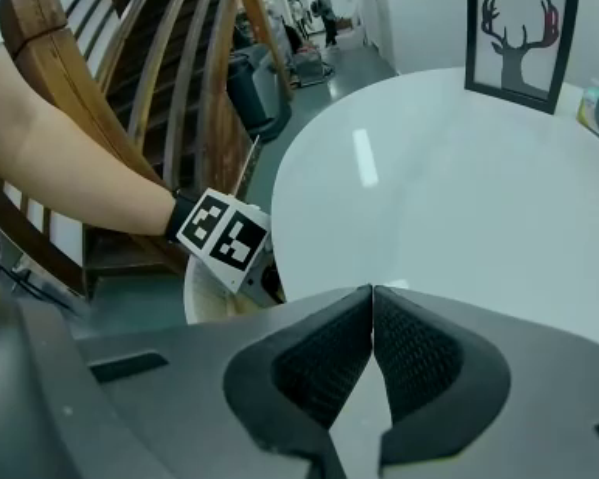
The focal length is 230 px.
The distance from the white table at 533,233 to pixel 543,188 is 2.3 inches.
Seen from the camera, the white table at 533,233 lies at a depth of 5.2 inches.
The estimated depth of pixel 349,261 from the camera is 7.7 inches.
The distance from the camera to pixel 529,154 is 6.3 inches.
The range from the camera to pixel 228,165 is 56.2 inches.
